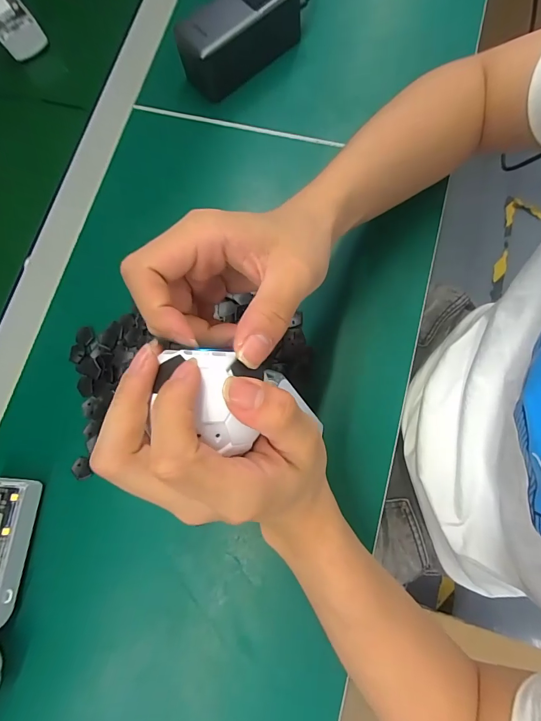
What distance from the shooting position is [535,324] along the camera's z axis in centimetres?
29.6

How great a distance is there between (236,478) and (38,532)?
266 millimetres

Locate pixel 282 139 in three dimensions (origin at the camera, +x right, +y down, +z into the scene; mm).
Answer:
(15, -235, 393)

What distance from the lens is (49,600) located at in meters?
0.306

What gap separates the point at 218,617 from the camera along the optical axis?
0.964 ft

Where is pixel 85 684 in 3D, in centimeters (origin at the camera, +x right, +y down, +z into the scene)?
(-13.9, 24.8, 28.4)

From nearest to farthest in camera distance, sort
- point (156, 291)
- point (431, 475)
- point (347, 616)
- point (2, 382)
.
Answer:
point (156, 291), point (347, 616), point (2, 382), point (431, 475)

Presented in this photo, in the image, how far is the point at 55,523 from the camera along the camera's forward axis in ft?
1.049

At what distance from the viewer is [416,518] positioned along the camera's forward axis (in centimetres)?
45.0

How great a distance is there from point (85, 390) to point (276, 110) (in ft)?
1.135

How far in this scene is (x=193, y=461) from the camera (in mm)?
136

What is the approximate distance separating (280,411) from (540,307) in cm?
26.6

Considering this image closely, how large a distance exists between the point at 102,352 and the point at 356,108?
0.379 metres

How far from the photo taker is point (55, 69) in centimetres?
48.0

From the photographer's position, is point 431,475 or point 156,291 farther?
point 431,475

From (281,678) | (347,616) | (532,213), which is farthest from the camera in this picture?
(532,213)

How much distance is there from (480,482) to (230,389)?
36.2 centimetres

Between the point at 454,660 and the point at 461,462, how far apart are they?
7.36 inches

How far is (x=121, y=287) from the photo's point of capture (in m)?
0.423

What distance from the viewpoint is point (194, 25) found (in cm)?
37.0

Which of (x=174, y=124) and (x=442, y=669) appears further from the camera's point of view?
(x=174, y=124)

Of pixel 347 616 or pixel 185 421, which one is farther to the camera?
pixel 347 616

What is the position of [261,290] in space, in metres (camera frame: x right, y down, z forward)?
(-0.003, -0.033, 0.175)
